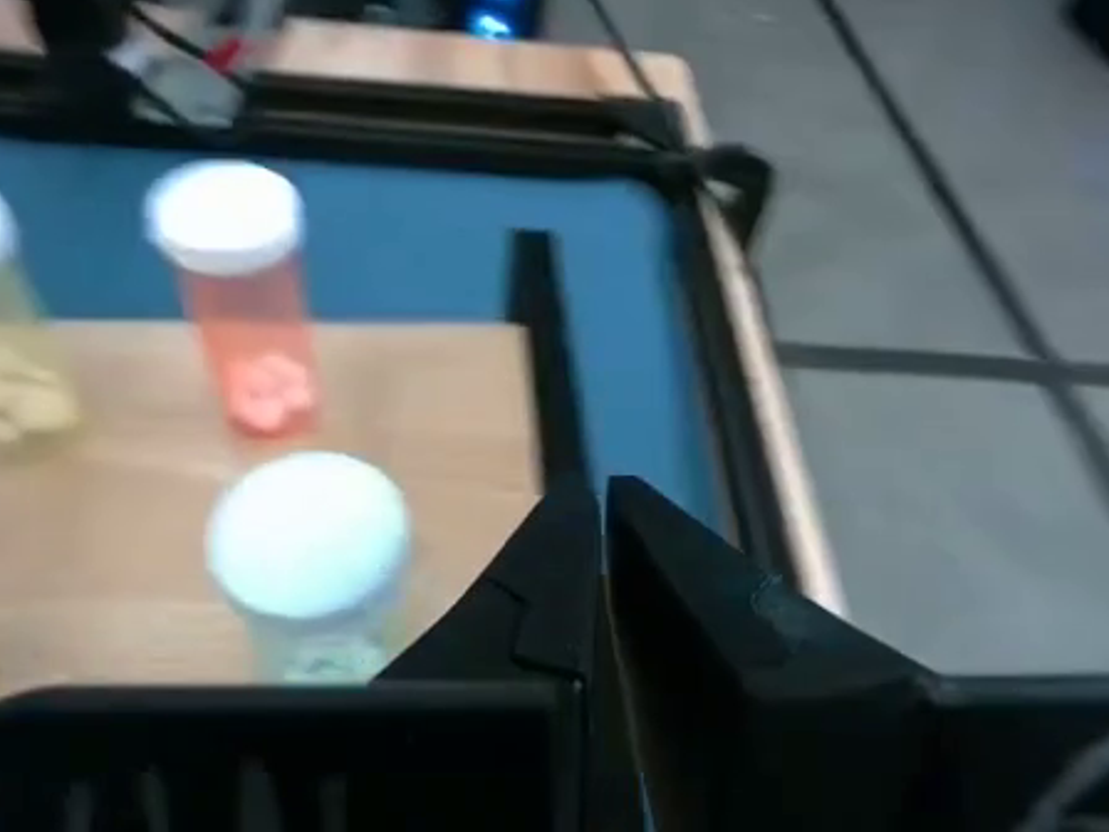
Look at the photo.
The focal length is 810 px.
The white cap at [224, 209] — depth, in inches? 6.1in
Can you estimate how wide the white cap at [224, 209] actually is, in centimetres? 2.8cm
